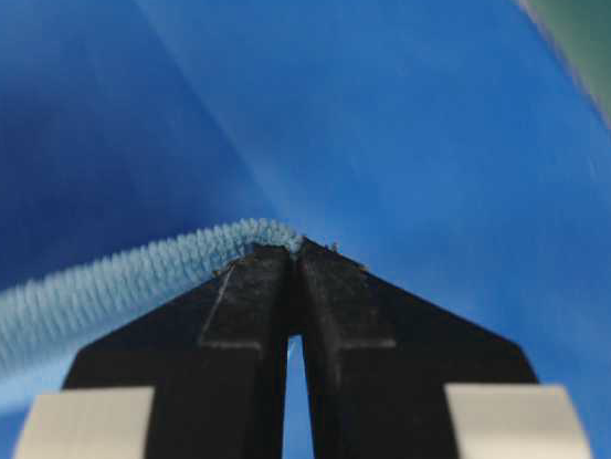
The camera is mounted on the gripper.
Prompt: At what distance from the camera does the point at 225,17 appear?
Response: roughly 34.4cm

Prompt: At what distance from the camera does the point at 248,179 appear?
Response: roughly 33.1cm

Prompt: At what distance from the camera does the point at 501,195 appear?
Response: roughly 34.9cm

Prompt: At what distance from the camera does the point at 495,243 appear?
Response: roughly 34.4cm

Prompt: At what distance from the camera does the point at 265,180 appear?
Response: roughly 33.2cm

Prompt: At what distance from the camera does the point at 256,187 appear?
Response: roughly 33.1cm

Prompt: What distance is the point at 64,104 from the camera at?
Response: roughly 32.2cm

